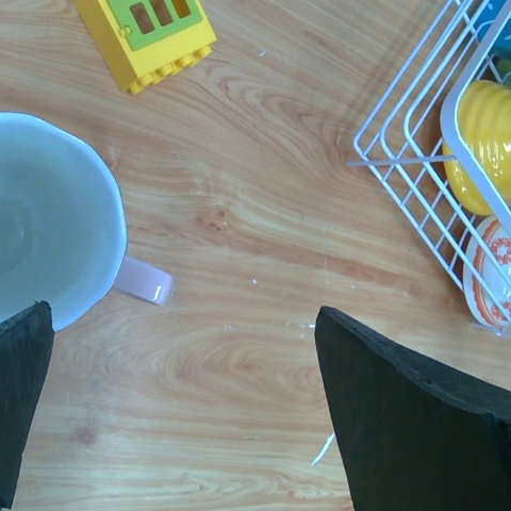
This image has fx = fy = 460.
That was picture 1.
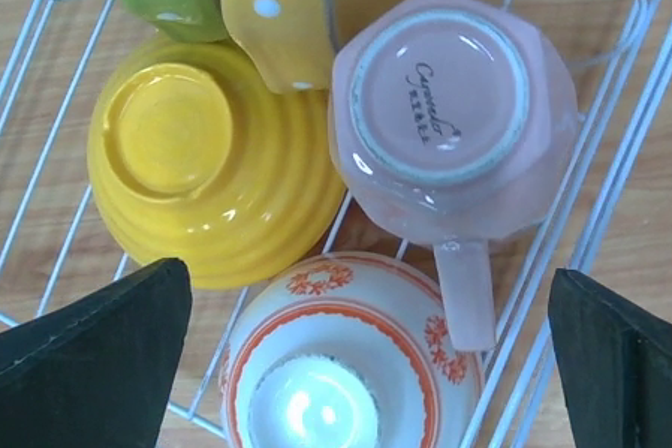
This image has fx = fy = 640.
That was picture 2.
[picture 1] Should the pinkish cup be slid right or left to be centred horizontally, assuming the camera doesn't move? right
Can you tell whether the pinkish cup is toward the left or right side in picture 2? right
